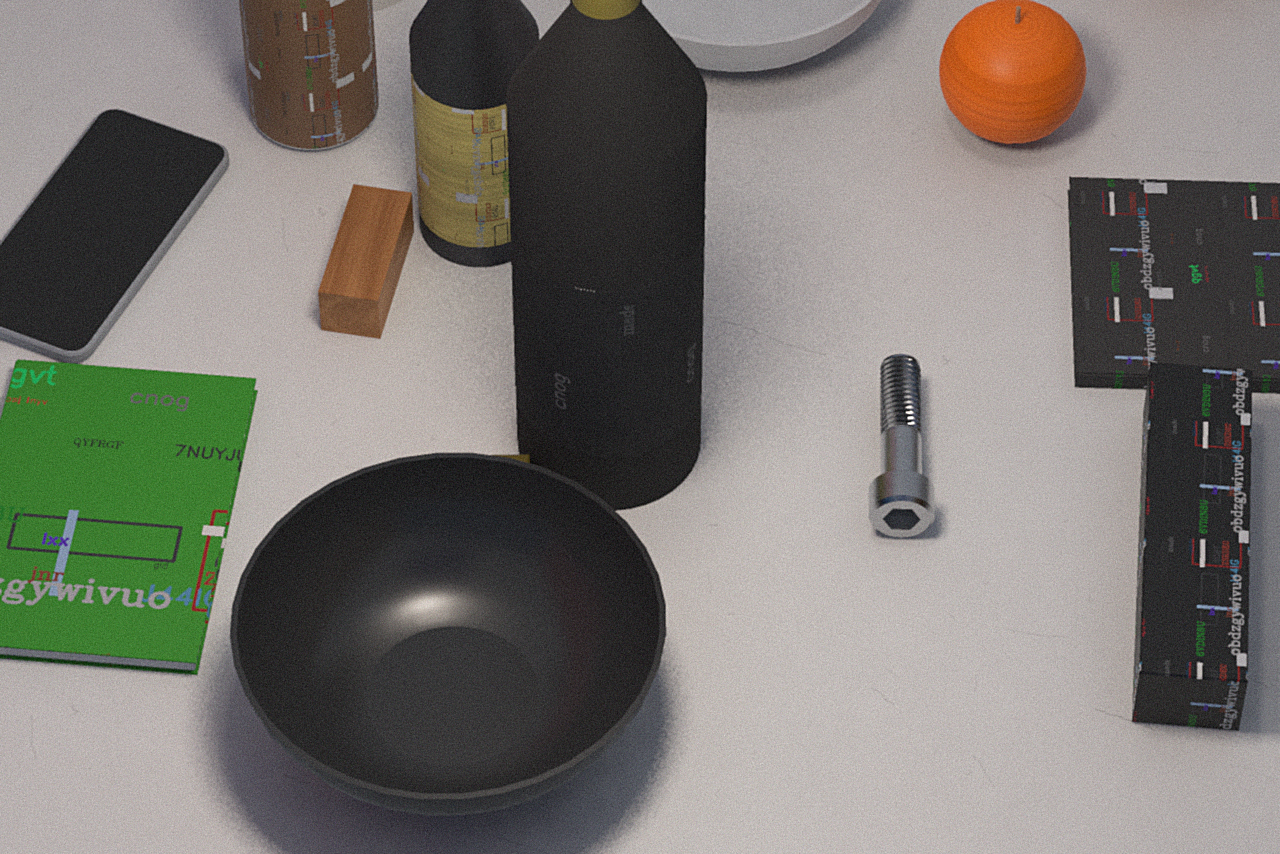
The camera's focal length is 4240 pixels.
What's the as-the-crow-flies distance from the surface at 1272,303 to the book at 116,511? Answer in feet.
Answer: 1.9 feet.
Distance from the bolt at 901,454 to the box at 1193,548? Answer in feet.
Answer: 0.5 feet.
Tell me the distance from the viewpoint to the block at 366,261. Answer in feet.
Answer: 6.8 feet.
